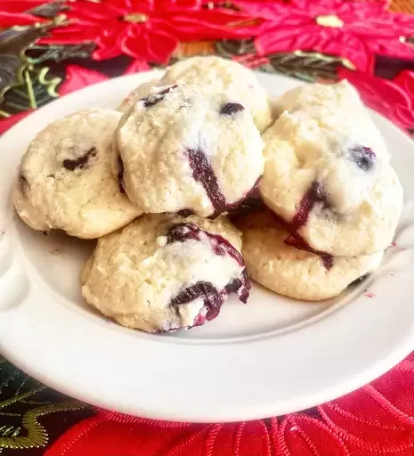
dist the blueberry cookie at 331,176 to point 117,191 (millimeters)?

Approx. 86 mm

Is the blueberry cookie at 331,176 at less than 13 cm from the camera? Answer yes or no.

No

